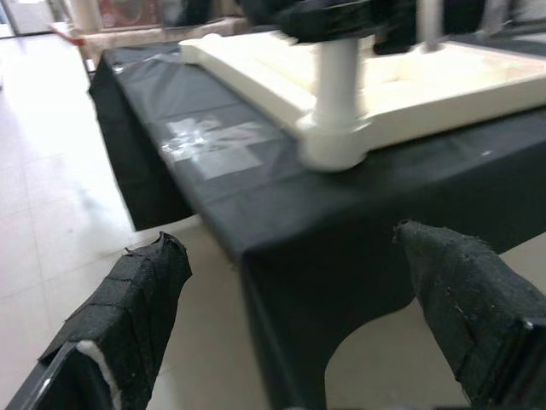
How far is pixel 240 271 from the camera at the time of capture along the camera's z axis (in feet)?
0.740

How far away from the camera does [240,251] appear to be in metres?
0.223

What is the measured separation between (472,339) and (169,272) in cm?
7.2

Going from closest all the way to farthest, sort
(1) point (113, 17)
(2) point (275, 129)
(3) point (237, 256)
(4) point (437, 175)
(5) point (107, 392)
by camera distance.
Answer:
(5) point (107, 392) → (3) point (237, 256) → (4) point (437, 175) → (2) point (275, 129) → (1) point (113, 17)

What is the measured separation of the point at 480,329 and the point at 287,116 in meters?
0.329

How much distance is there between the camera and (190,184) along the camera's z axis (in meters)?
0.294

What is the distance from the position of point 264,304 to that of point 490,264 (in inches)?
6.82

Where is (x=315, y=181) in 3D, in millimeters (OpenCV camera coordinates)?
(31, -19, 286)

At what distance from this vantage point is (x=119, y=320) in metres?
0.066

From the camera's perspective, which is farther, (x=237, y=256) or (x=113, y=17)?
(x=113, y=17)

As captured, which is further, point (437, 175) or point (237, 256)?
point (437, 175)

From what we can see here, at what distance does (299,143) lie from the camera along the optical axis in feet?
1.152

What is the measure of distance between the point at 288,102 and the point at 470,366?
0.327 m

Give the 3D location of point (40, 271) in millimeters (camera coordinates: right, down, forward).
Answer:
(-849, 240, 1222)

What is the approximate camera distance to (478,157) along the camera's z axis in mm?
312

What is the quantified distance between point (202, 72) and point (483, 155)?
479 millimetres

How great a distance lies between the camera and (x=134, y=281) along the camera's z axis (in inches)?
2.98

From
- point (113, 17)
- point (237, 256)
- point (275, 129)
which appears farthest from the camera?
point (113, 17)

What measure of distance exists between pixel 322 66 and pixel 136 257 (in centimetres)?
22.4

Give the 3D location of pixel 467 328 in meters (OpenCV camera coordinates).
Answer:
(0.040, 0.026, 0.072)

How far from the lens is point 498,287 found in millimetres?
66

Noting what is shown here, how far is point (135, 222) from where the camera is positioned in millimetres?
1160

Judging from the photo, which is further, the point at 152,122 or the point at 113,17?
the point at 113,17
